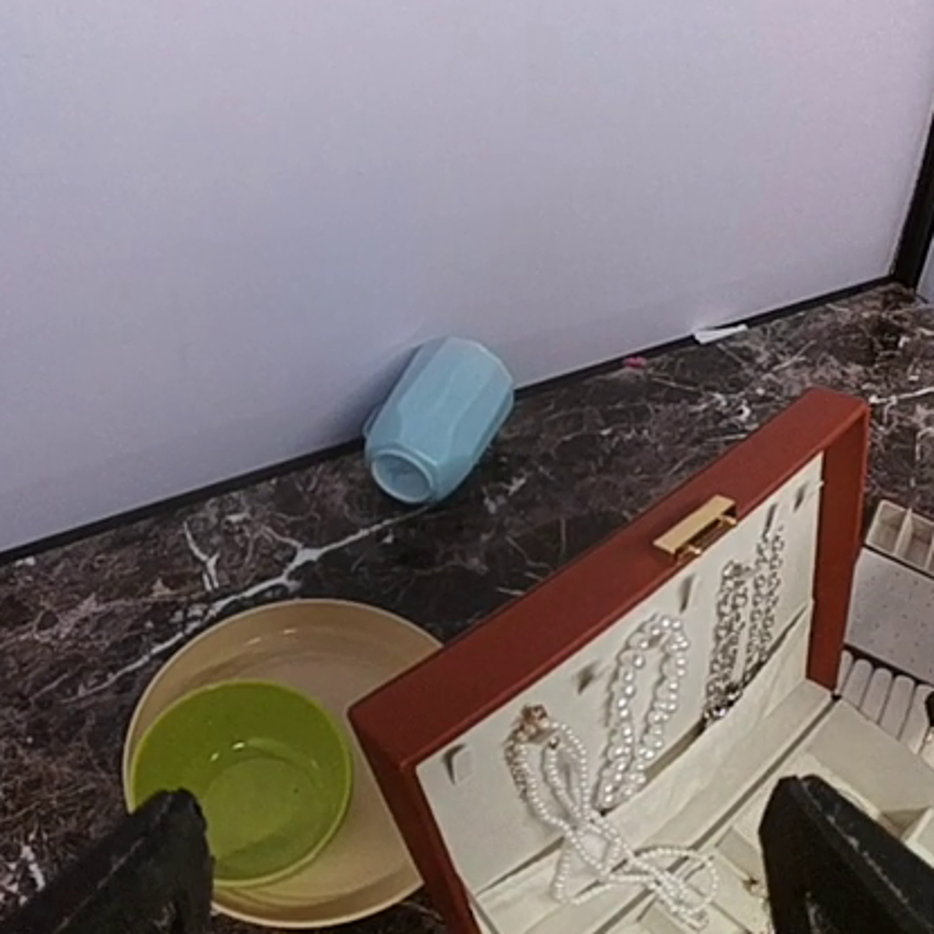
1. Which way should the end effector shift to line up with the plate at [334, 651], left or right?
left
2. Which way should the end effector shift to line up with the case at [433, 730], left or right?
left
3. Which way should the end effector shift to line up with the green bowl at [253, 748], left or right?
left
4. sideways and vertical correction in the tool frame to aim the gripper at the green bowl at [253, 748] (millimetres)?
left: 121 millimetres and down: 225 millimetres
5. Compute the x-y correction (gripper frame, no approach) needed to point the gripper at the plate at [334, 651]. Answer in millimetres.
left: 86 millimetres and down: 215 millimetres
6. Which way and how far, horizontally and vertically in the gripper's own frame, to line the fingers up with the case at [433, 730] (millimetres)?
left: 13 millimetres and down: 62 millimetres
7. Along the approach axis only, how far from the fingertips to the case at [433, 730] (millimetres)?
78 millimetres
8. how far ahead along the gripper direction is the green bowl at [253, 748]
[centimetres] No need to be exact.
21 centimetres
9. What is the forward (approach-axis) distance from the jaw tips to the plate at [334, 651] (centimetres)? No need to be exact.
28 centimetres
